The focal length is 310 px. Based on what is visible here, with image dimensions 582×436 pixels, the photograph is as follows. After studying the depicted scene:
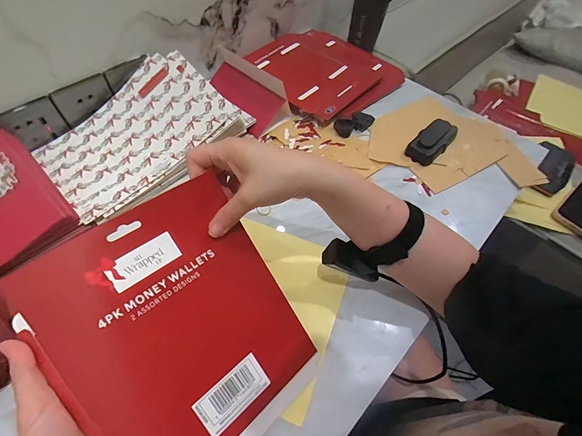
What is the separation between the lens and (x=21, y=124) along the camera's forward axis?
0.459m

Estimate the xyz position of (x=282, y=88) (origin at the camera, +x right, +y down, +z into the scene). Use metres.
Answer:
(-0.015, -0.223, 0.537)

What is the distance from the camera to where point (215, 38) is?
61.1 cm

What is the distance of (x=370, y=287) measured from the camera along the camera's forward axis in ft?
1.352

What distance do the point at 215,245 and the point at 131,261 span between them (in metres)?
0.079

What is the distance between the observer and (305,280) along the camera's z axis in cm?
41.7

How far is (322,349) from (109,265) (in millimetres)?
247

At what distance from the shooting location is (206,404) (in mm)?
290

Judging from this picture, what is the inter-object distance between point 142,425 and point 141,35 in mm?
544

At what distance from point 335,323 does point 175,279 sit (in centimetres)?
20.2

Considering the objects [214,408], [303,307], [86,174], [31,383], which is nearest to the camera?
[31,383]

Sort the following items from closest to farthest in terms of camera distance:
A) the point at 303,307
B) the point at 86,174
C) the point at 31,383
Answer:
the point at 31,383, the point at 303,307, the point at 86,174

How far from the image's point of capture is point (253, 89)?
56.9cm

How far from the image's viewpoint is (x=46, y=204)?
0.393 m

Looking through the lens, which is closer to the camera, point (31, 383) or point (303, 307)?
point (31, 383)

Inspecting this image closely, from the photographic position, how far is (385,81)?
649 millimetres

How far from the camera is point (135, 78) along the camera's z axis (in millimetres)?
519

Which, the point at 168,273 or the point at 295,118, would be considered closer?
the point at 168,273

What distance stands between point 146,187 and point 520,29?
1801mm

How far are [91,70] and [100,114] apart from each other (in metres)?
0.066

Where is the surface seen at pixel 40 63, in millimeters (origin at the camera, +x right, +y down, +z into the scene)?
(-353, -219, 441)

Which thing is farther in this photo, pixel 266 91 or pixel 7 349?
pixel 266 91

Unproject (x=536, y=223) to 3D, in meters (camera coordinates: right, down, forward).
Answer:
(0.458, 0.010, 0.581)
